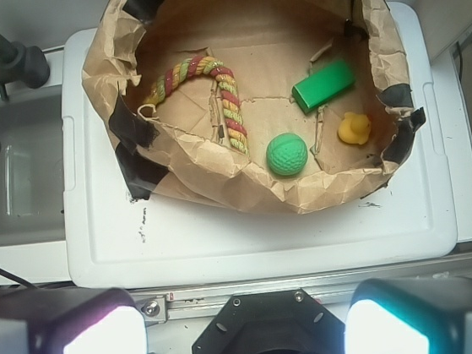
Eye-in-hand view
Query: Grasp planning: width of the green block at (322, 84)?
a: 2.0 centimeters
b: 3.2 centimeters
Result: b
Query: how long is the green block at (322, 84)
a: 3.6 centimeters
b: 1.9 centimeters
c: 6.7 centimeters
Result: c
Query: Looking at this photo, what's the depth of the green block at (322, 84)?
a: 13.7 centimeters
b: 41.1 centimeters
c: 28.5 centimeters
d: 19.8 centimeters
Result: c
